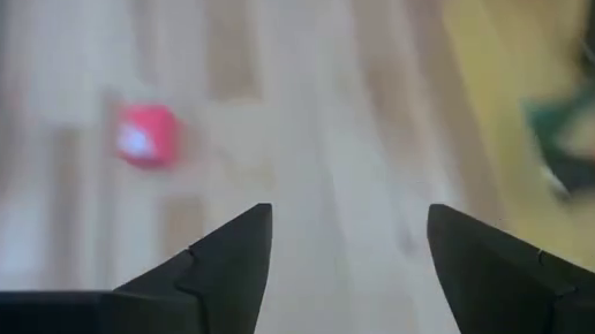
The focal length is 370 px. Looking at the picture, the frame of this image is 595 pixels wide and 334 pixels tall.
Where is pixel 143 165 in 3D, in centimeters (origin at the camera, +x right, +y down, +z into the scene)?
(-11.7, -0.2, 29.2)

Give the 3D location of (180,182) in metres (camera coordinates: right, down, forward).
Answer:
(-0.089, 0.012, 0.290)

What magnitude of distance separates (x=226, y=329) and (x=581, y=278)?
63mm

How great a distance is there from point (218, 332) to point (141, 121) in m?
0.23

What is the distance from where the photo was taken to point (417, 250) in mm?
267

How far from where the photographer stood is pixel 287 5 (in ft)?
1.06

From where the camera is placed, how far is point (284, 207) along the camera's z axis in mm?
281

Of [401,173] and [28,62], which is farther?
[28,62]

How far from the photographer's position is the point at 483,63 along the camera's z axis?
0.30 metres

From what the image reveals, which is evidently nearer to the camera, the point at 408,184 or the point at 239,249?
the point at 239,249

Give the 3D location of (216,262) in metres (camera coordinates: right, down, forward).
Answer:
(-0.015, 0.018, 0.070)

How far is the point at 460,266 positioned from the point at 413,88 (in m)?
0.24

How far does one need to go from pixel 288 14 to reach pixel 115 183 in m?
0.20

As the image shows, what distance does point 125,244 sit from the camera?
28.1cm

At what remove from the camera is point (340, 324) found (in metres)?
0.26

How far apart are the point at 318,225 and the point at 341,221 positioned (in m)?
0.02

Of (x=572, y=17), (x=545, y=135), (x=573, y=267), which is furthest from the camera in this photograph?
(x=572, y=17)

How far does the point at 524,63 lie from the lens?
296 millimetres

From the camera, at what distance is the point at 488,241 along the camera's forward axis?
0.08 m

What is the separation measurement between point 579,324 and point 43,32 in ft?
1.33

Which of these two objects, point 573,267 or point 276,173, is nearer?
point 573,267

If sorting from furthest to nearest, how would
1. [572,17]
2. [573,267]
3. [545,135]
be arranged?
[572,17], [545,135], [573,267]

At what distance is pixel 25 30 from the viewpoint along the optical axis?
13.04 inches
